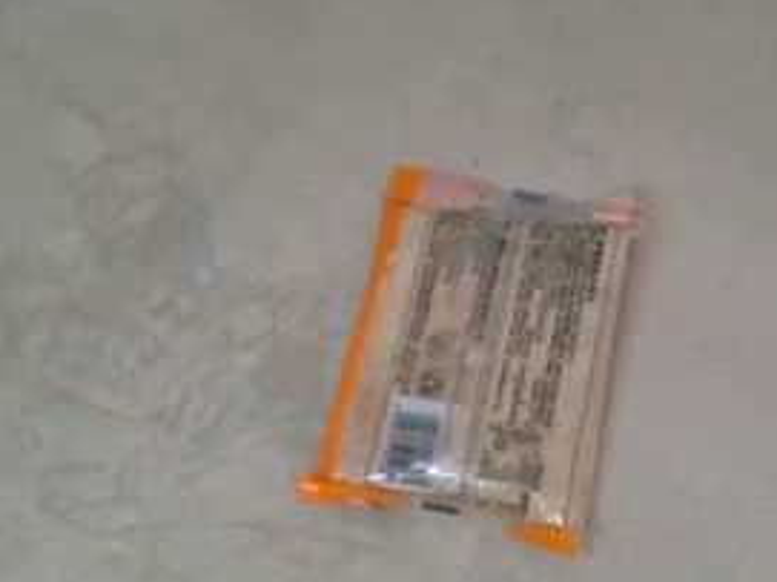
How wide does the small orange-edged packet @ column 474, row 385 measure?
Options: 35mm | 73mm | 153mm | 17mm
73mm
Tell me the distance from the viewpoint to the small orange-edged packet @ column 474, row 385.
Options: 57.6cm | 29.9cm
29.9cm
